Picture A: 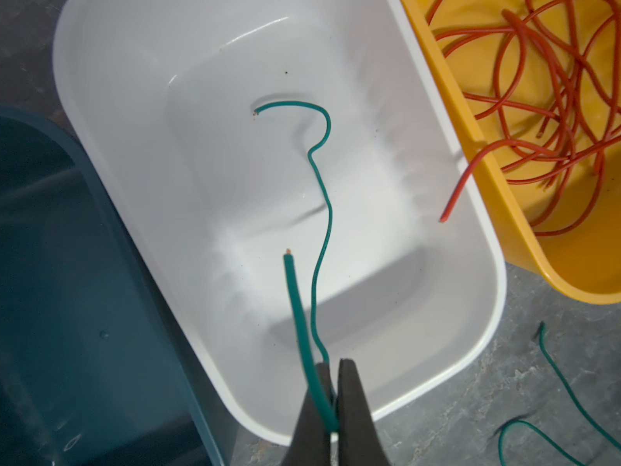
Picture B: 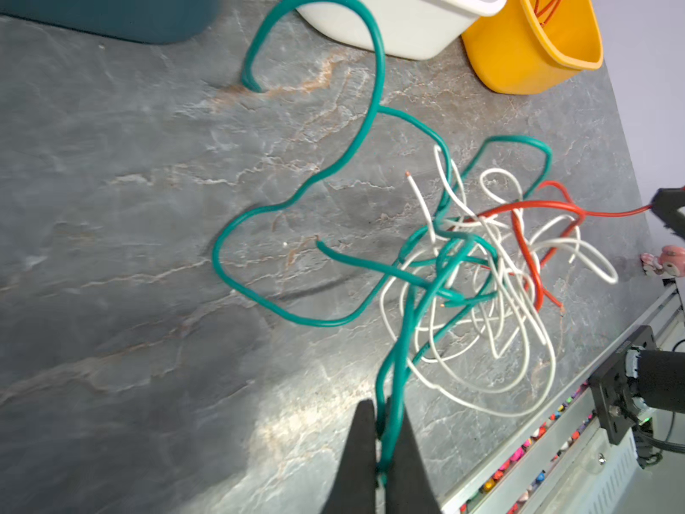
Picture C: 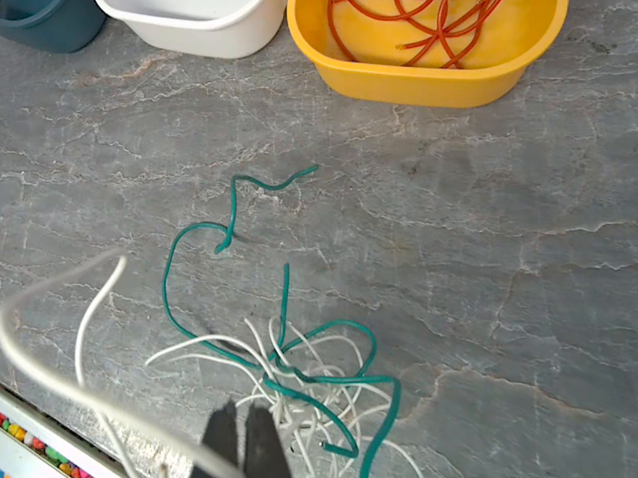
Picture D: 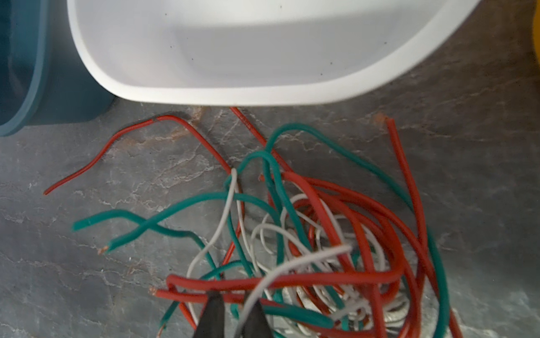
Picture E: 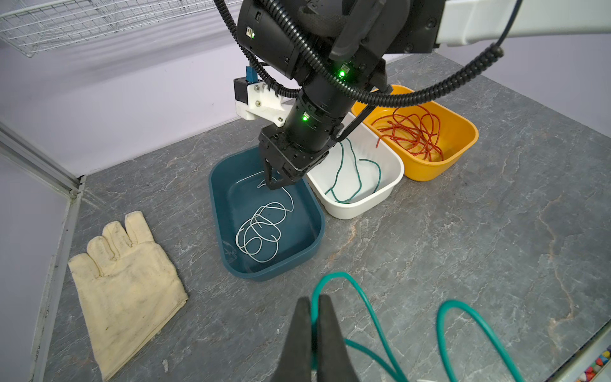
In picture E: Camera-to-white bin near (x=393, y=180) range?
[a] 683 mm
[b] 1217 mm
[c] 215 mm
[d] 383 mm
[d]
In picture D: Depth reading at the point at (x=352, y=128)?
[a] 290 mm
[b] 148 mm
[b]
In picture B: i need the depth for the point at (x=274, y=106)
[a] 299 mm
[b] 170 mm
[b]
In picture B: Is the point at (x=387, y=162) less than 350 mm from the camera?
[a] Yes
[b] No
[a]
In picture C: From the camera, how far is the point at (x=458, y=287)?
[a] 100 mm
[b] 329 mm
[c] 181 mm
[b]
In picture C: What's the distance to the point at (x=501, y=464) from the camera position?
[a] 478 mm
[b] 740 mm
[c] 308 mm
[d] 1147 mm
[c]
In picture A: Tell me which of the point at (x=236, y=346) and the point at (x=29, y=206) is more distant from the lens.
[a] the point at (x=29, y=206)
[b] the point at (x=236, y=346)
[a]
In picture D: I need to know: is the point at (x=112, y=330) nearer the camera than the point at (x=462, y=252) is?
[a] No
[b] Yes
[a]
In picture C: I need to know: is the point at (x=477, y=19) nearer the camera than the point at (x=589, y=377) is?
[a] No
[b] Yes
[a]
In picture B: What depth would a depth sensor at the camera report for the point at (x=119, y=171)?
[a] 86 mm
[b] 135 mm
[b]
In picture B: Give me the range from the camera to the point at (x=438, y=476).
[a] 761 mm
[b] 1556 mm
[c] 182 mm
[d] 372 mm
[c]
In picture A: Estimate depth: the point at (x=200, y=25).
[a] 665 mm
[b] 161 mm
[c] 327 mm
[b]
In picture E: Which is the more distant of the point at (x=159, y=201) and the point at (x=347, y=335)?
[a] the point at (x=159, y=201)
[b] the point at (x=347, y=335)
[a]
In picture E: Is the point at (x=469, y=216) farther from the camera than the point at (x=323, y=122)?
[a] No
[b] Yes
[b]
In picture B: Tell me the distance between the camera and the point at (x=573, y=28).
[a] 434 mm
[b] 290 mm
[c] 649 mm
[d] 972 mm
[b]
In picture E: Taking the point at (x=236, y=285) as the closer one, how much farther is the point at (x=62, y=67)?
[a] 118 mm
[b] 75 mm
[b]
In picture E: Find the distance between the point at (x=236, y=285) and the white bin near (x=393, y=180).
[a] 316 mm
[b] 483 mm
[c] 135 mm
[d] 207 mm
[a]
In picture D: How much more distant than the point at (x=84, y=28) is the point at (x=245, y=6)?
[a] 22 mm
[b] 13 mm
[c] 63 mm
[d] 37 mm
[d]
